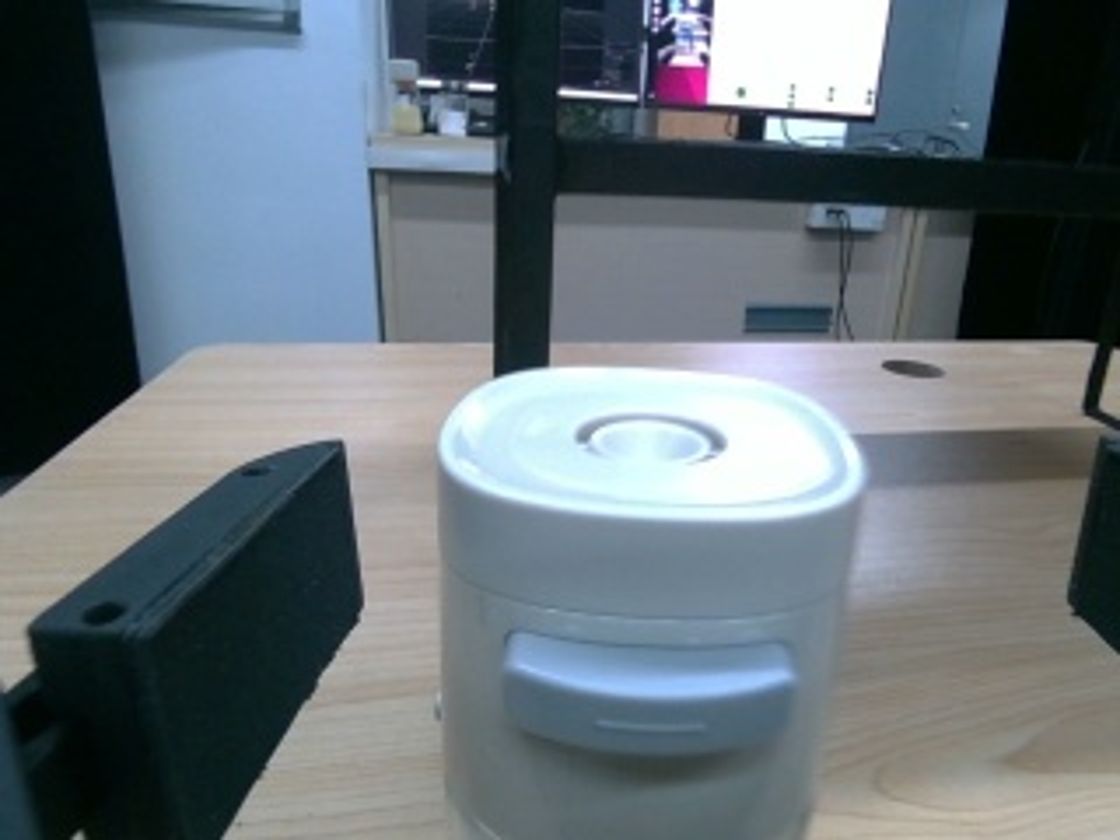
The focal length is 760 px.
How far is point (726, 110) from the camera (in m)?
1.949
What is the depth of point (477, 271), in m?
1.639
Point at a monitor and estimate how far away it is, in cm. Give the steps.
Pixel: (747, 57)
Edges: (649, 59), (880, 59)
Size in pixels = 880 - 649 = 231 px
Actual size: about 60.3 cm
Distance from the camera = focal length * actual size / size in pixels = 760 * 60.3 / 231 = 198.4 cm
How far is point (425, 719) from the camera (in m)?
0.235
